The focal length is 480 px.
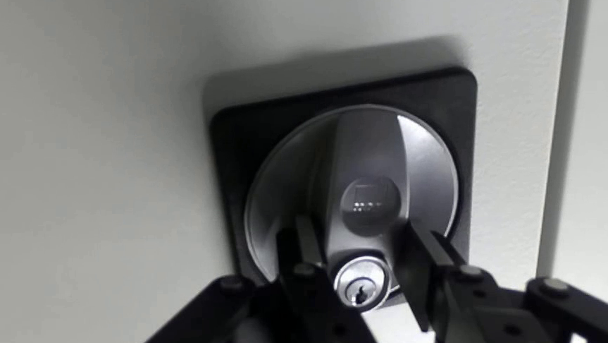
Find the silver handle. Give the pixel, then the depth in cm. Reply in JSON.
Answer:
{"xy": [371, 164], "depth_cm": 15.9}

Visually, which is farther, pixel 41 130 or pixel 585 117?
pixel 585 117

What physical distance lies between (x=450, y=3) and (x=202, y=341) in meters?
0.12

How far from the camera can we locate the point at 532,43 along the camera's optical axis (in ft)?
0.56

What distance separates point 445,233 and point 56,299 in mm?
142

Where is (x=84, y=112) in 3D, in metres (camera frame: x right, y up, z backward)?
(-0.066, 0.018, -0.140)

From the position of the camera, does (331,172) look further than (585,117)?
No

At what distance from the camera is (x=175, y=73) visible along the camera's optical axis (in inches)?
5.60

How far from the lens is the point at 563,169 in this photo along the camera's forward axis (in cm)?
19.4

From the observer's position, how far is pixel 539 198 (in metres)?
0.20

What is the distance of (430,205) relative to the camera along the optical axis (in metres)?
0.17

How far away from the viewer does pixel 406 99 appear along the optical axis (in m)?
0.16

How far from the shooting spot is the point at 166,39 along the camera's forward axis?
138 mm

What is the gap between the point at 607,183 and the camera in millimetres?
201

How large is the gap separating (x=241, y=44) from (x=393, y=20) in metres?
0.05

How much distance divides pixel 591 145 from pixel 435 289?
0.10 meters

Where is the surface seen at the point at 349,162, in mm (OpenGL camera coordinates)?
(14, 3, -157)

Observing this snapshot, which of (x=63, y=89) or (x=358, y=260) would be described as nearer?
(x=63, y=89)
